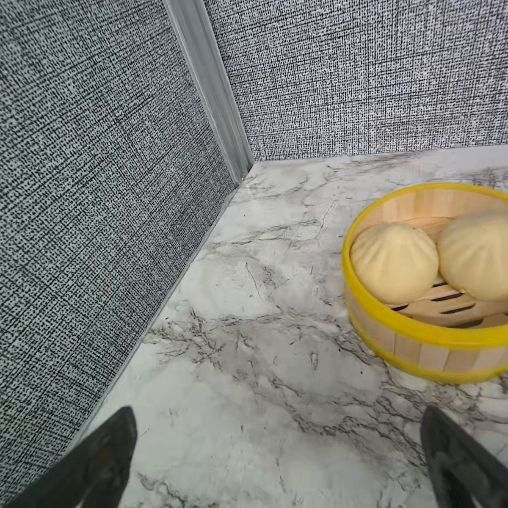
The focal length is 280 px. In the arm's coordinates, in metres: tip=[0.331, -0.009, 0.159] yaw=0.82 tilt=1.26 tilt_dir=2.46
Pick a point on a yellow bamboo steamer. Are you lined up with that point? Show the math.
Yellow bamboo steamer: pixel (471, 338)
Spot straight below the gripper: (321, 491)
Gap right in the picture ≈ 0.109 m
Gap up in the picture ≈ 0.061 m
Picture right, in the arm's axes = (cos(yaw), sin(yaw)) = (cos(0.82), sin(0.82)) = (0.682, 0.731)
Picture up, in the arm's axes = (-sin(yaw), cos(yaw)) = (-0.731, 0.682)
Move = gap right × picture right + gap up × picture up = 0.109 × (0.682, 0.731) + 0.061 × (-0.731, 0.682) = (0.030, 0.121) m
New position = tip + move = (0.331, -0.009) + (0.030, 0.121) = (0.361, 0.112) m
Length of the move = √(0.030² + 0.121²) = 0.125 m
Lined up (within 0.02 m)? 0.125 ≥ 0.02, so no
